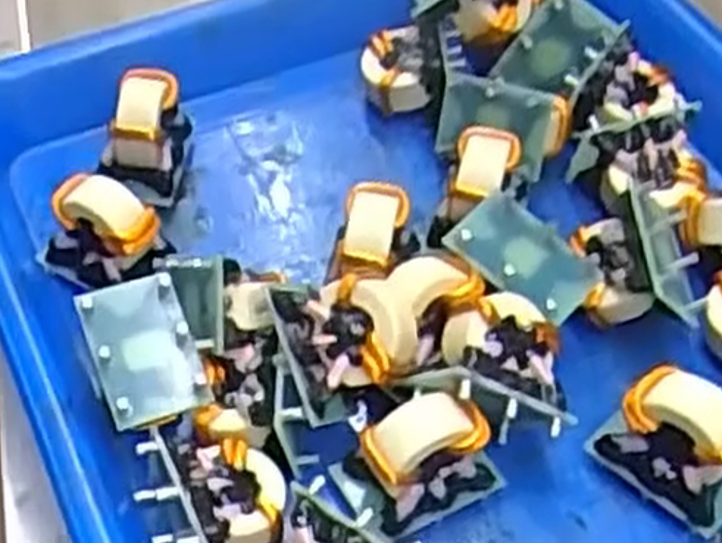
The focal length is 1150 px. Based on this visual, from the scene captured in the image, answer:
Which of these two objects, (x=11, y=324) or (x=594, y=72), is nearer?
(x=11, y=324)

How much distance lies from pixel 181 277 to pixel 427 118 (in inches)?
4.50

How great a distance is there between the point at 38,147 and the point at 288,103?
89 millimetres

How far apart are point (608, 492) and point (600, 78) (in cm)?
14.1

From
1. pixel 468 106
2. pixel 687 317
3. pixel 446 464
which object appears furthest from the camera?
pixel 468 106

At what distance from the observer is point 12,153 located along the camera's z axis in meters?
0.387

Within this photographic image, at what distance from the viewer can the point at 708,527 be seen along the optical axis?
0.298 meters

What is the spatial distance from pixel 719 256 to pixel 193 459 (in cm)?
16.4

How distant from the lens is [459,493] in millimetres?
298

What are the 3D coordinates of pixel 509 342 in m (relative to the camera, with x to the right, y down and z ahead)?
(0.038, 0.018, 0.300)

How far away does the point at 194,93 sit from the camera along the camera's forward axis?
15.93 inches

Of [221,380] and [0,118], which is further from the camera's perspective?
[0,118]

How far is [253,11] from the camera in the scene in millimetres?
400

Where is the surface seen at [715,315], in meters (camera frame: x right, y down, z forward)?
(0.099, 0.013, 0.333)

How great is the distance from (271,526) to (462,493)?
51 millimetres

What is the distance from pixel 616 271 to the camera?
1.091 feet

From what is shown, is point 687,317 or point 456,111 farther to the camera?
point 456,111

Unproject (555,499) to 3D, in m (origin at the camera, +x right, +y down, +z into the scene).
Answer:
(0.052, 0.061, 0.309)

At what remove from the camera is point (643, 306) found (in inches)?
13.21

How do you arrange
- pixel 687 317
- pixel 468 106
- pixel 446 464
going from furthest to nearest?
pixel 468 106, pixel 687 317, pixel 446 464

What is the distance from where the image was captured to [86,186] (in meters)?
0.336

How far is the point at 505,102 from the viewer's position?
370 millimetres

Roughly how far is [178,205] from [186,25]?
0.211ft
